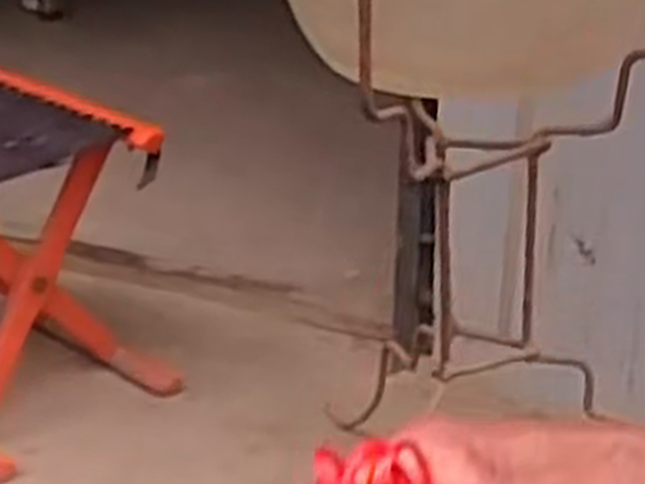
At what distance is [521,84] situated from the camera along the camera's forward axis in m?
0.878

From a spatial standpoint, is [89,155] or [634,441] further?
[89,155]

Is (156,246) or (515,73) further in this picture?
(156,246)

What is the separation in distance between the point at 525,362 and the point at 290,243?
0.740 metres

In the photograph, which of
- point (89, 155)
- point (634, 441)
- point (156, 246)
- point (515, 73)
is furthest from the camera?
point (156, 246)

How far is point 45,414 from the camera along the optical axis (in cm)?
138.0

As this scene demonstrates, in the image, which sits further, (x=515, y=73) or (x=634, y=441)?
(x=515, y=73)

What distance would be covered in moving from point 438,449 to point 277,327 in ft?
4.095

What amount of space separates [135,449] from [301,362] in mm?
247

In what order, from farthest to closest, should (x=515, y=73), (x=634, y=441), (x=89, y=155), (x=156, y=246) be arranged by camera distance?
(x=156, y=246) > (x=89, y=155) > (x=515, y=73) > (x=634, y=441)

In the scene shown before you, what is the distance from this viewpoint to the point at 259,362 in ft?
4.919

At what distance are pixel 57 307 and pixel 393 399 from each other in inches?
15.04

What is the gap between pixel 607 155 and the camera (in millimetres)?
1049

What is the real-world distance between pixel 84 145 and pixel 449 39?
1.762 ft

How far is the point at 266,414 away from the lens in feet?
4.571

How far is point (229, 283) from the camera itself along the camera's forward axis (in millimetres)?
1638

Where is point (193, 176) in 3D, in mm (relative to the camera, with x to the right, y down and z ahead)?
(-228, -118, 2192)

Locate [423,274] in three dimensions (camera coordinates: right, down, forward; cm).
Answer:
(11.5, 3.6, 137.3)

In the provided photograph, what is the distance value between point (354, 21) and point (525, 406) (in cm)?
64.6

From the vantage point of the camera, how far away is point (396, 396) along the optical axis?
131.6cm

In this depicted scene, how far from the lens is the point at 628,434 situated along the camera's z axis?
1.025 feet

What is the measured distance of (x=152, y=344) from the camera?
4.991 feet

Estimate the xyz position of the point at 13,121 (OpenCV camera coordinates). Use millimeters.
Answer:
(-331, -130, 1337)
